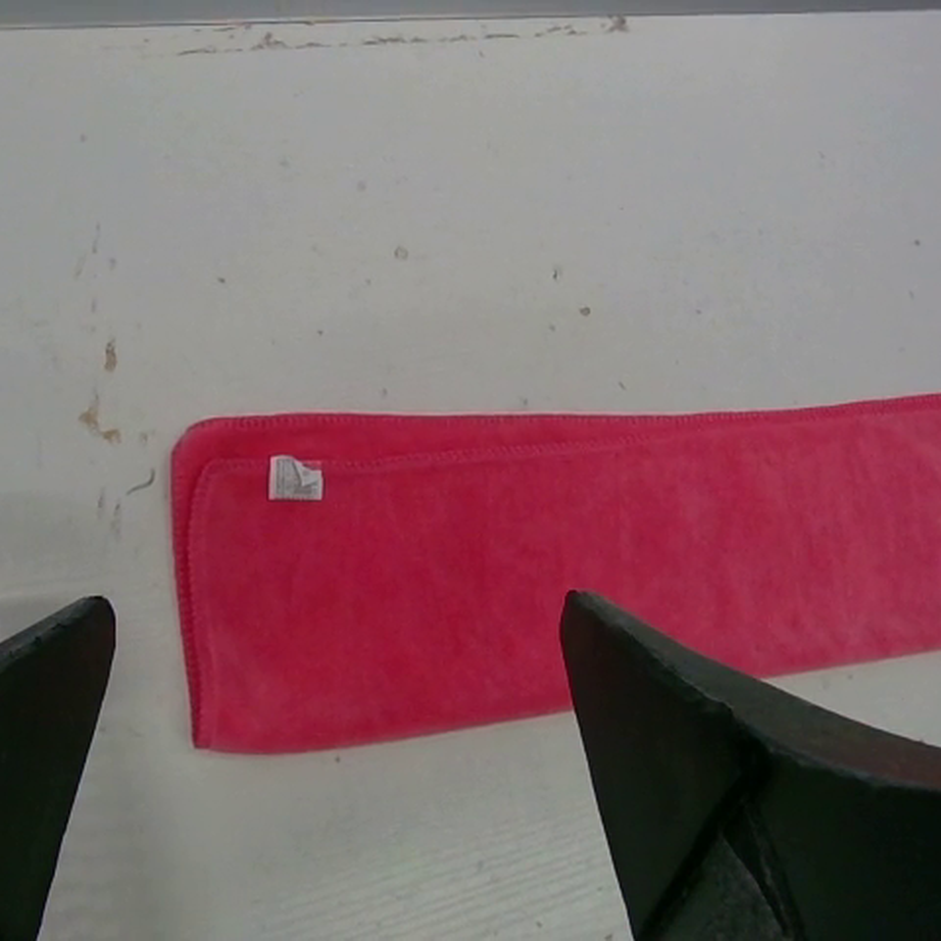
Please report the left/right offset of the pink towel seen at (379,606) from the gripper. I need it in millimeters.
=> 8 mm to the right, approximately.
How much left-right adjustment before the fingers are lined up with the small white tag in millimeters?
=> That's 32 mm to the left.
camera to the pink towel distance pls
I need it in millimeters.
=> That's 356 mm.
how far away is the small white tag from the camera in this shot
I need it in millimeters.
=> The small white tag sits about 362 mm away.
